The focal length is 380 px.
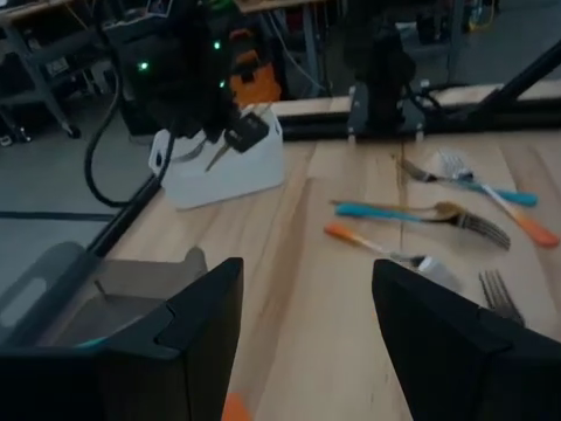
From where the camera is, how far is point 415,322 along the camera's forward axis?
0.081m

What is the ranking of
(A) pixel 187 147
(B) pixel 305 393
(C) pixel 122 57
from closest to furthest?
(B) pixel 305 393, (C) pixel 122 57, (A) pixel 187 147

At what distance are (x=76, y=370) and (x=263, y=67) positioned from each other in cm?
278.8

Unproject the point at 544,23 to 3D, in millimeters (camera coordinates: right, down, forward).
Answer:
(2305, -1631, 3288)

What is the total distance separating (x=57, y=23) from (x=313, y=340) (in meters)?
3.877

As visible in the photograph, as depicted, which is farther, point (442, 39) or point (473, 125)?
point (442, 39)

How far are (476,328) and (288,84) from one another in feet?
10.133

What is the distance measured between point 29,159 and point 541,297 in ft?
11.756

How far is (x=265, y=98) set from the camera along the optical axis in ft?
8.728

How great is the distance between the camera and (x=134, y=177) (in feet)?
8.214

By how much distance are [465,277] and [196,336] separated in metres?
0.378

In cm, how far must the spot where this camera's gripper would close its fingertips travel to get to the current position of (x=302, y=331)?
27.6

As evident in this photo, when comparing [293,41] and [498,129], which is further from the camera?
[293,41]

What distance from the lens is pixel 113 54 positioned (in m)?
0.394

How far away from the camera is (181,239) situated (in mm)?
519

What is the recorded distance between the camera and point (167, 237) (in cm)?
52.8

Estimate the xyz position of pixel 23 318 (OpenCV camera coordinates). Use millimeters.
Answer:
(-267, 113, 389)

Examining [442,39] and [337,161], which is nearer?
[337,161]

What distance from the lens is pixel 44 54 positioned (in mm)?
3064

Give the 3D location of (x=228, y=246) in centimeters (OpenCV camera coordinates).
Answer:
(-6.7, 4.6, 48.9)

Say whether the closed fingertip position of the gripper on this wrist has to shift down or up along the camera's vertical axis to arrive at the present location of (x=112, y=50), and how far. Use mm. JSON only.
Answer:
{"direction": "up", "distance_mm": 186}

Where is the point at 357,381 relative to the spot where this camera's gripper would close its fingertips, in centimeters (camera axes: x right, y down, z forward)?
(5.5, 12.5, 20.8)

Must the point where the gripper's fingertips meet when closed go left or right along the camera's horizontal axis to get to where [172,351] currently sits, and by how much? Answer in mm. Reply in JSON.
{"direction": "left", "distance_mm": 27}

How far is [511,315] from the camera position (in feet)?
1.098

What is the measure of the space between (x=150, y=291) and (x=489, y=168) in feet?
1.530

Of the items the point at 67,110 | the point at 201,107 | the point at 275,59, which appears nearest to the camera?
the point at 201,107

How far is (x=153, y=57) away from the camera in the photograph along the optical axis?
15.68 inches
